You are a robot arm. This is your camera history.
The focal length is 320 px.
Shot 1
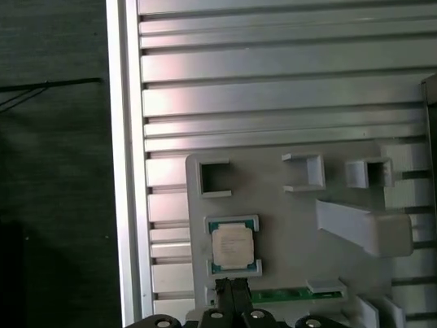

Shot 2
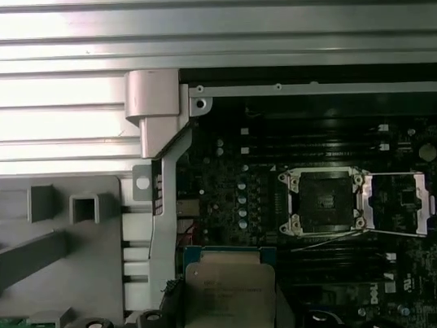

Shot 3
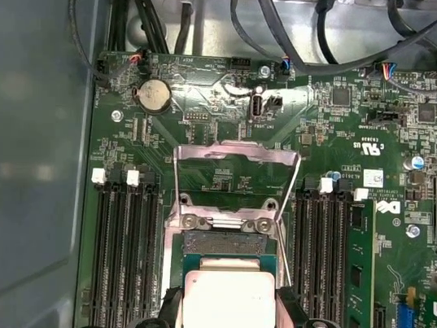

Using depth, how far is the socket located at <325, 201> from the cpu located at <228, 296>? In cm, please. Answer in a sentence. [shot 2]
The distance of the socket located at <325, 201> from the cpu located at <228, 296> is about 23.1 centimeters.
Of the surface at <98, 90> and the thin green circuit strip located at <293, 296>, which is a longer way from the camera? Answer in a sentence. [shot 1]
From the camera's viewpoint, the farther of the surface at <98, 90> and the thin green circuit strip located at <293, 296> is the surface at <98, 90>.
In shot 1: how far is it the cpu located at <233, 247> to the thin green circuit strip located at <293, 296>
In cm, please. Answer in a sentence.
The distance from the cpu located at <233, 247> to the thin green circuit strip located at <293, 296> is 8.0 centimeters.
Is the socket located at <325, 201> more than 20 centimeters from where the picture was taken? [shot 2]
yes
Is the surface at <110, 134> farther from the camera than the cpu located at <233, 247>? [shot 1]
yes
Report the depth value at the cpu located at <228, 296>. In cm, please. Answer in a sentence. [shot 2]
From where the picture was taken, the cpu located at <228, 296> is about 15.1 centimeters away.
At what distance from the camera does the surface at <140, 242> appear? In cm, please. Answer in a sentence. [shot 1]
Relative to the camera, the surface at <140, 242> sits at a depth of 36.1 centimeters.
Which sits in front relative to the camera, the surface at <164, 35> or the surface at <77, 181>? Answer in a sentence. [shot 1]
From the camera's viewpoint, the closer of the surface at <164, 35> and the surface at <77, 181> is the surface at <164, 35>.
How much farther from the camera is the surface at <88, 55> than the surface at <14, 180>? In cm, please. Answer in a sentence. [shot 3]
Relative to the camera, the surface at <88, 55> is deeper than the surface at <14, 180> by 7.0 centimeters.
